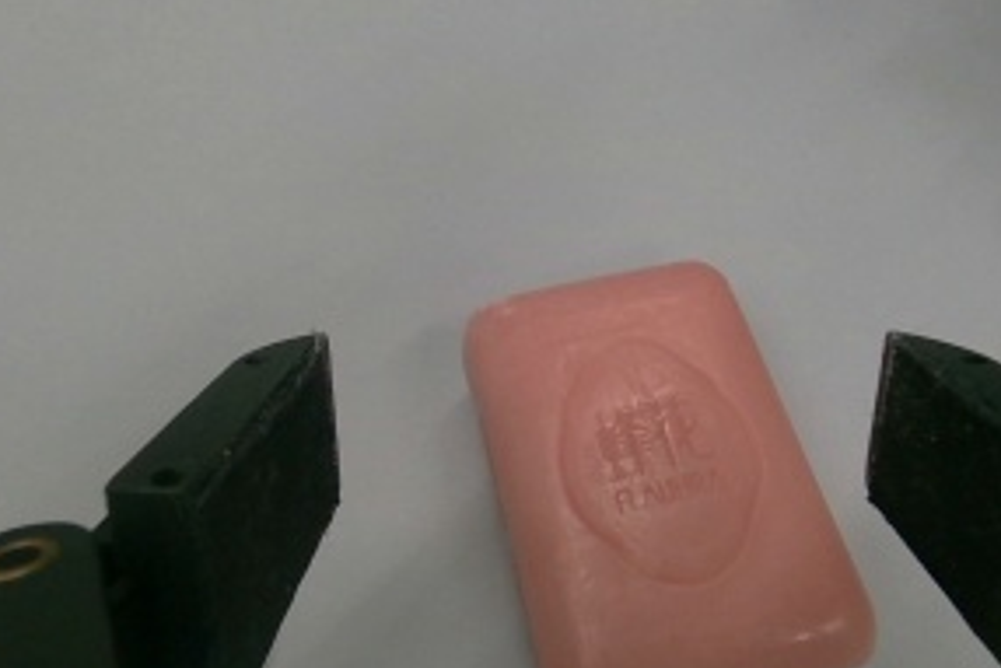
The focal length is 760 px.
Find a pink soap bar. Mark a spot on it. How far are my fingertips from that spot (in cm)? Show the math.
Where the fingertips would meet: at (594, 379), depth ≈ 11.2 cm
Pink soap bar: at (698, 606), depth ≈ 11.2 cm
Forward = object depth − fingertip depth = 11.2 − 11.2 = 0.0 cm
Right of the fingertips ≈ 1.6 cm
Down from the fingertips ≈ 3.4 cm
Total distance = √(forward² + right² + down²) = √(0.0² + 1.6² + 3.4²) = 3.8 cm
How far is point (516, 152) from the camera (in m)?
0.19
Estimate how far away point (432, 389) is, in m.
0.16
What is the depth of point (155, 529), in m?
0.07
